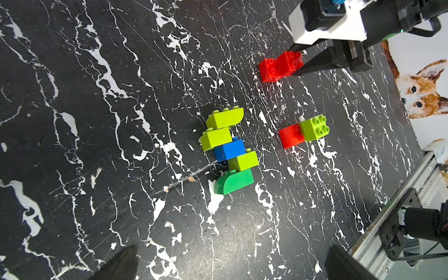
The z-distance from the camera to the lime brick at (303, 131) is 31 centimeters.
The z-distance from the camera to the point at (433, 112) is 56 centimeters.
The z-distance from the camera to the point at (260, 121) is 32 centimeters.
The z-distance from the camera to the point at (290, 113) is 35 centimeters.
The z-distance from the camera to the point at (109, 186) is 22 centimeters.
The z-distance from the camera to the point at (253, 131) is 31 centimeters.
